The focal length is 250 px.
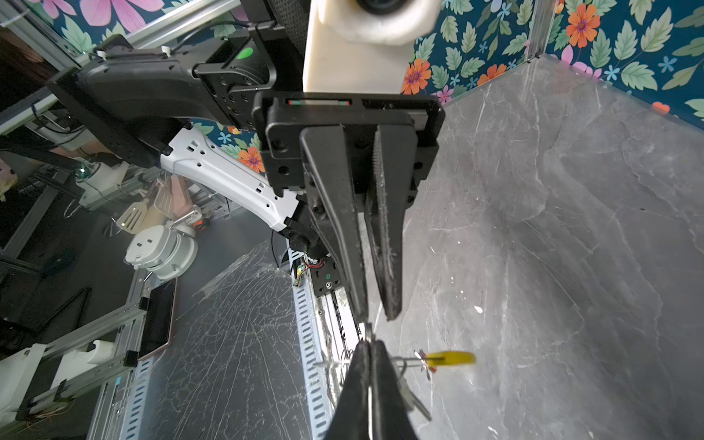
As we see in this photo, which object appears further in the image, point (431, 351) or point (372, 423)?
point (431, 351)

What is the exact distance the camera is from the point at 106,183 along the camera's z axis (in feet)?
3.05

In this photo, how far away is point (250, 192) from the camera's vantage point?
407 mm

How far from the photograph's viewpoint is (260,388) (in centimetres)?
43.8

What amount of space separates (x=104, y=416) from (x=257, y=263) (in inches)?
15.27

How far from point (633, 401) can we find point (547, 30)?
0.82 metres

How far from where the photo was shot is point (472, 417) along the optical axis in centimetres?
34.6

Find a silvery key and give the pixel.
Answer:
[417, 406]

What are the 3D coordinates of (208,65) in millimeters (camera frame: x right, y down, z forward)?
(-132, -113, 203)

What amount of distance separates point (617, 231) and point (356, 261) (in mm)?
526

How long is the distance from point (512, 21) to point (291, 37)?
0.78m

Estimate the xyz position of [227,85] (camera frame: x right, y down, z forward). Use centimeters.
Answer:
(-11.5, -9.7, 20.1)

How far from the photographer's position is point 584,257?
1.342 feet

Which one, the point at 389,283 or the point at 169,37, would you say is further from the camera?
the point at 169,37

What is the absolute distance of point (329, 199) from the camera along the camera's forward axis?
0.355 feet

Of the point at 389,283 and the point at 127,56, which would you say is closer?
the point at 389,283

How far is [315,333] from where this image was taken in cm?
46.3

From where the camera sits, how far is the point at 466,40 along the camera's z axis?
679 mm
